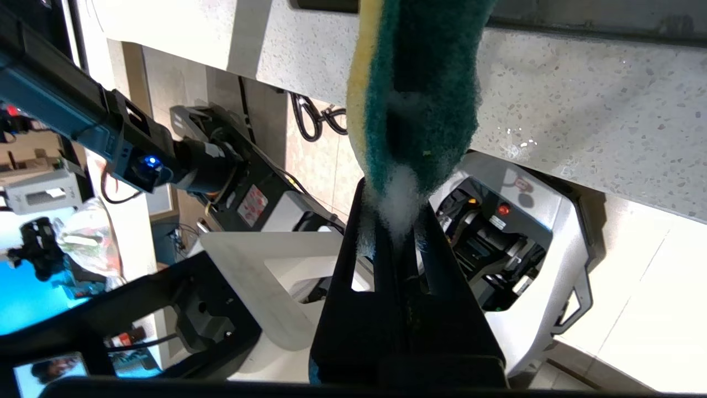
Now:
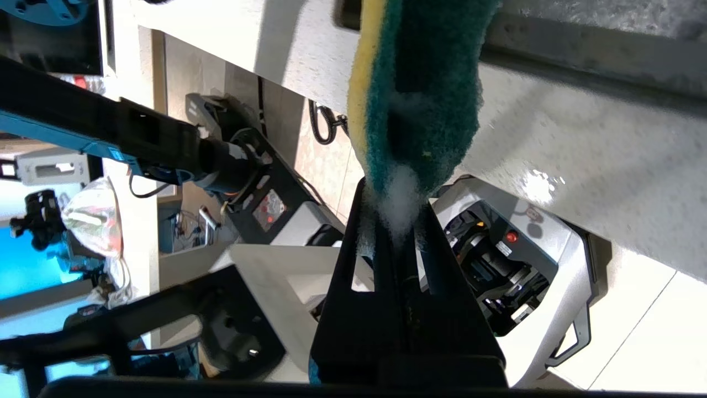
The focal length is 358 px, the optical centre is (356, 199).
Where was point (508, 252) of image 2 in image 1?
[502, 225]
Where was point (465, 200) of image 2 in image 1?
[454, 178]
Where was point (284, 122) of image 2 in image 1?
[270, 124]
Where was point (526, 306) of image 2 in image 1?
[526, 278]
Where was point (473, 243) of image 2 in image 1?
[467, 221]
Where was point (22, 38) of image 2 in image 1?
out of view
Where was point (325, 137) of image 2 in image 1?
[311, 134]
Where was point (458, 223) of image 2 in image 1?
[450, 202]
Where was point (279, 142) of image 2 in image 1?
[267, 144]
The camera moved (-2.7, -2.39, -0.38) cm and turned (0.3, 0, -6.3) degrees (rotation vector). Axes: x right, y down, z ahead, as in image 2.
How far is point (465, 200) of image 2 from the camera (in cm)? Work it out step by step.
Same point in image 1: (454, 178)
Lens distortion: small
Without the rotation = (454, 178) rotated by (-0.3, 0, 6.3) degrees = (456, 191)
Disparity in x = 456 - 465 = -9 px, too small to triangulate
Depth ≈ 103.5 cm
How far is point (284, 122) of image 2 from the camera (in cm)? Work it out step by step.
Same point in image 1: (270, 124)
Lens distortion: small
Without the rotation = (270, 124) rotated by (-0.3, 0, 6.3) degrees = (279, 117)
Disparity in x = 279 - 284 = -5 px, too small to triangulate
Depth ≈ 196.1 cm
